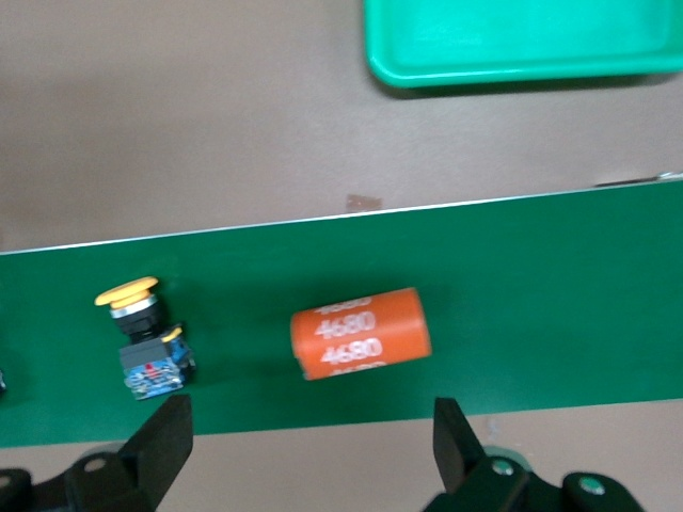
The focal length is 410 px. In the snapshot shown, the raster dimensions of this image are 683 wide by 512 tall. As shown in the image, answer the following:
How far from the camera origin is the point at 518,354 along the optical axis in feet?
0.92

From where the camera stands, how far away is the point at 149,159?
0.35 metres

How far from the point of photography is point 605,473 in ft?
1.19

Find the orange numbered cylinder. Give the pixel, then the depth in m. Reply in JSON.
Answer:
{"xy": [361, 331], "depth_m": 0.221}

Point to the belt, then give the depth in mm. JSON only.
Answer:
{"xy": [535, 277], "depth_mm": 275}

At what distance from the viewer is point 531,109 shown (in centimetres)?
32.7

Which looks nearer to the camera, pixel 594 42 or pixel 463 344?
pixel 463 344

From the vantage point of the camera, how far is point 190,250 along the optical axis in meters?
0.28

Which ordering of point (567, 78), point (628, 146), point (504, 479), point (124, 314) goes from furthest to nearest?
point (628, 146) > point (567, 78) > point (124, 314) > point (504, 479)

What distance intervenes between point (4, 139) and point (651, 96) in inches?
21.17

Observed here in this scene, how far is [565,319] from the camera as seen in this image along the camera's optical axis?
27.7cm

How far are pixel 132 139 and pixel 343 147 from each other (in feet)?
0.59

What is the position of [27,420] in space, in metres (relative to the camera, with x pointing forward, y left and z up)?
(0.310, 0.240, -0.124)

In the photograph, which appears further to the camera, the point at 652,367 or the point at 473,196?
the point at 473,196

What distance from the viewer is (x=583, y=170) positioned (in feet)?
1.08

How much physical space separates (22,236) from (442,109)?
38.2cm

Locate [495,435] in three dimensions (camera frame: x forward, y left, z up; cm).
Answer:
(36.3, -13.4, -15.8)

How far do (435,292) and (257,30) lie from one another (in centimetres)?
25.2

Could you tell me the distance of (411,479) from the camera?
1.226ft
